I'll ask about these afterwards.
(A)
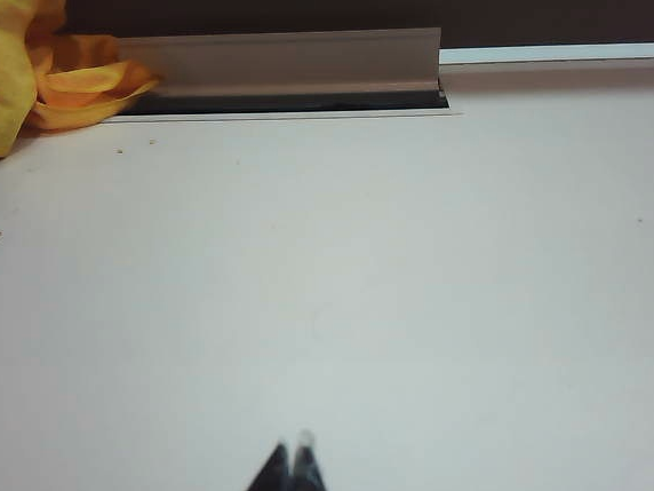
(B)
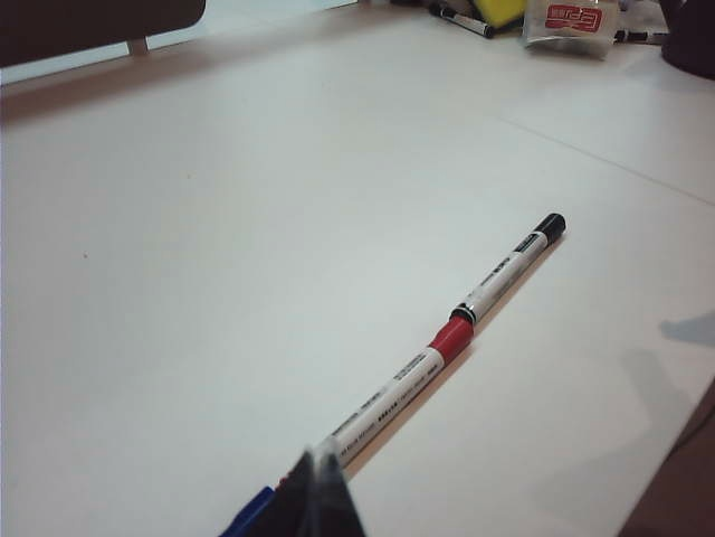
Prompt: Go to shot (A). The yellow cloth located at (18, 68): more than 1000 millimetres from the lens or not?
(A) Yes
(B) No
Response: (B)

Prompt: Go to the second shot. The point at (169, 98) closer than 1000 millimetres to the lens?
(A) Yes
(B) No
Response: (A)

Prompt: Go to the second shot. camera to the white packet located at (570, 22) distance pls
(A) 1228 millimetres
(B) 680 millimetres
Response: (B)

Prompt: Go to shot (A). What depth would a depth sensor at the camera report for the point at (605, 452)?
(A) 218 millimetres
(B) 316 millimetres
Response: (A)

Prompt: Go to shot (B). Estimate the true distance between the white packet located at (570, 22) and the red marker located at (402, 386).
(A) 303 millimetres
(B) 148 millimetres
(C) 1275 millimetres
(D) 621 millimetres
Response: (D)

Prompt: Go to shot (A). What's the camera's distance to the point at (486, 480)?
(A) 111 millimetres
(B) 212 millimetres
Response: (B)

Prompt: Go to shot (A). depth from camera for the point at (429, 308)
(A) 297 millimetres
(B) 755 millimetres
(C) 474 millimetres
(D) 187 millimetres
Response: (A)

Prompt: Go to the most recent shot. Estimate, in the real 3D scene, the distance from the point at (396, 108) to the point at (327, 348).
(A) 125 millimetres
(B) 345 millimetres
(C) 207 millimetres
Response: (B)

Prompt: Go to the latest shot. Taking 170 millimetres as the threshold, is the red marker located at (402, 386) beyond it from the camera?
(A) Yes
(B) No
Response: (A)

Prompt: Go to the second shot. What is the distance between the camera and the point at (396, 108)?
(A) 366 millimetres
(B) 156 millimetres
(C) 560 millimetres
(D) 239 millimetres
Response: (C)

